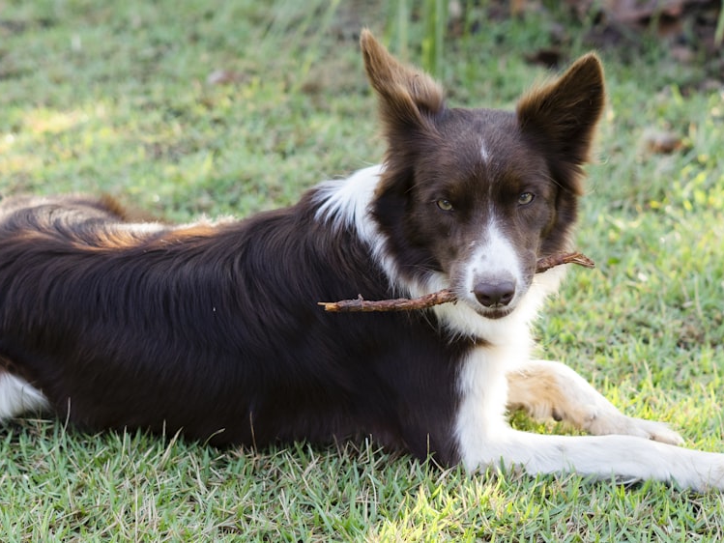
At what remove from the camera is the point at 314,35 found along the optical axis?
8.33m

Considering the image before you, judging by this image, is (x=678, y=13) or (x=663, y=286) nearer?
(x=663, y=286)

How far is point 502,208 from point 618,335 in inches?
61.9

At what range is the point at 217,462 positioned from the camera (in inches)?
141

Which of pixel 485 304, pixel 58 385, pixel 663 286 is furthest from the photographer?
pixel 663 286

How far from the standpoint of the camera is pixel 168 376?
3.50 meters

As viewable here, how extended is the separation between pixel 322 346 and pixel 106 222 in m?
1.25

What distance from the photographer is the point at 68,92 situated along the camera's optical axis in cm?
732

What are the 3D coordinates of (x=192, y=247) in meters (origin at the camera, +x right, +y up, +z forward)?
(-0.70, 0.10, 3.57)

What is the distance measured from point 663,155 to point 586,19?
2100mm

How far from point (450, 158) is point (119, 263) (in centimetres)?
142

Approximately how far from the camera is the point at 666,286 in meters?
4.70

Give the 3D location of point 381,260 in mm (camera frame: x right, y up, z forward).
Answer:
(75, 43, 3379)

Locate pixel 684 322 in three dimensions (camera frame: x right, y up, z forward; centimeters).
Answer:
(166, -26, 449)

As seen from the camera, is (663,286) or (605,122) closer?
(663,286)

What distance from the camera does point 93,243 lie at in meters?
3.63

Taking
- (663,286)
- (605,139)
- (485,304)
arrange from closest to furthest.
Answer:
(485,304) → (663,286) → (605,139)

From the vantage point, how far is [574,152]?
11.2ft

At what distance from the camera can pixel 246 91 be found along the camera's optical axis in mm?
7148

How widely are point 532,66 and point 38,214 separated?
4.78 m

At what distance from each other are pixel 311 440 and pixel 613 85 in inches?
179

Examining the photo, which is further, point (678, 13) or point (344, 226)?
point (678, 13)

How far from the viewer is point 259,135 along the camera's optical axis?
645cm
